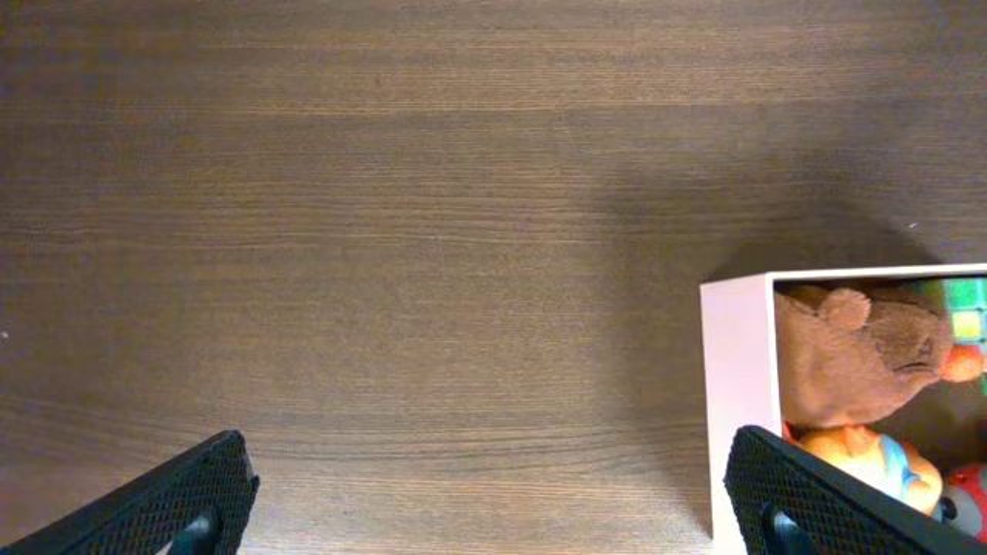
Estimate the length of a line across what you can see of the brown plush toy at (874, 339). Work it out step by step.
Physical span ≈ 7.3 cm
Edges: (872, 291), (879, 418)
Span in pixels = √((879 − 872)² + (418 − 291)²) = 127 px
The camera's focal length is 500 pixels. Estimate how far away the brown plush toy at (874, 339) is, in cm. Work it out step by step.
Depth = focal length × physical span ÷ span in pixels = 500 × 7.3 ÷ 127 = 28.7 cm
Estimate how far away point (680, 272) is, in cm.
37.1
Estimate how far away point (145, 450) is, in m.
0.39
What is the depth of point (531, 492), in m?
0.36
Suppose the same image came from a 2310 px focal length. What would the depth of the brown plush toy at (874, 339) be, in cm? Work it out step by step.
Depth = focal length × physical span ÷ span in pixels = 2310 × 7.3 ÷ 127 = 132.8 cm
